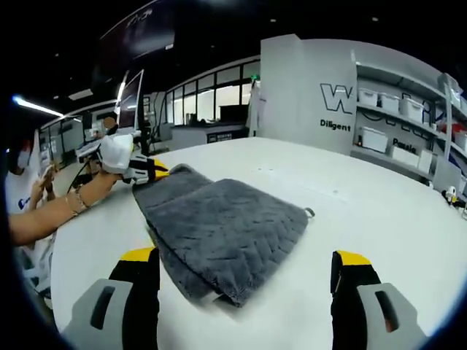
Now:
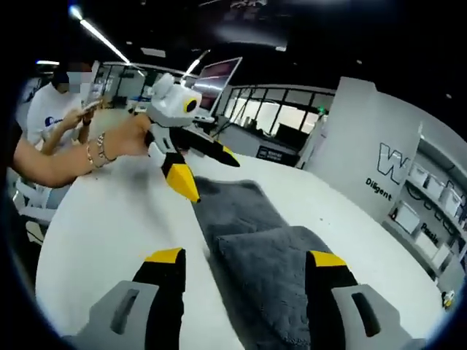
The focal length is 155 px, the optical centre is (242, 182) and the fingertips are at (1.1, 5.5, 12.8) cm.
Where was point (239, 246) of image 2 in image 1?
[159, 210]
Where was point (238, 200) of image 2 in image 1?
[169, 183]
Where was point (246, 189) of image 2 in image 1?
[177, 174]
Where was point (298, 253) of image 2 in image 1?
[215, 200]
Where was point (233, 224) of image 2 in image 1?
[166, 202]
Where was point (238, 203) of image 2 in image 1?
[170, 186]
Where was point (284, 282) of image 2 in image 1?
[195, 224]
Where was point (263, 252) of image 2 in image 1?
[179, 208]
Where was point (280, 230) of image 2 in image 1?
[203, 188]
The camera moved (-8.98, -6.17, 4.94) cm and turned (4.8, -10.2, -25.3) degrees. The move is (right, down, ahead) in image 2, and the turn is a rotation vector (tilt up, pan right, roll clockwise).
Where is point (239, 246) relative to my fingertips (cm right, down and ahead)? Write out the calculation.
Match in image 1: (159, 210)
Lens distortion: too large to triangulate
Estimated depth ≈ 16.3 cm
Right of the camera ≈ -0.3 cm
Down from the camera ≈ 7.2 cm
From the fingertips = (right, down, depth) - fingertips = (-0.3, 7.2, 16.3) - (1.1, 5.5, 12.8) = (-1.4, 1.7, 3.5) cm
Between the fingers? no
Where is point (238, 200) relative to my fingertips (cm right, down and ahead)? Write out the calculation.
Match in image 1: (169, 183)
Lens distortion: too large to triangulate
Estimated depth ≈ 31.8 cm
Right of the camera = (x - centre x) * depth / focal length = (238 - 242) * 31.8 / 155 = -0.8 cm
Down from the camera = (y - centre y) * depth / focal length = (200 - 182) * 31.8 / 155 = 3.7 cm
From the fingertips = (right, down, depth) - fingertips = (-0.8, 3.7, 31.8) - (1.1, 5.5, 12.8) = (-1.9, -1.8, 19.0) cm
Between the fingers? no
